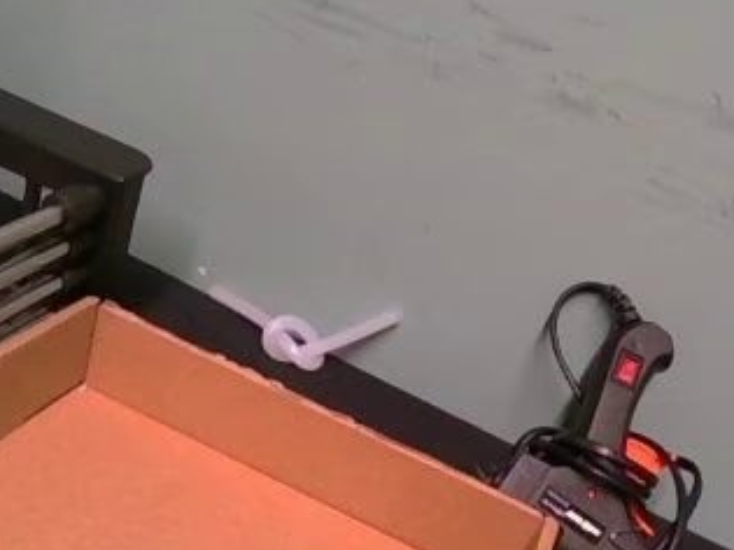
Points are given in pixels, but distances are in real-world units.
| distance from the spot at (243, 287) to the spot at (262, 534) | 6.5in |
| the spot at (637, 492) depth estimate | 13.7in |
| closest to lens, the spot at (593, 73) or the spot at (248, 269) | the spot at (593, 73) |
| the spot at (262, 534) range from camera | 13.3in |
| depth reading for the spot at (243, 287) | 18.7in |
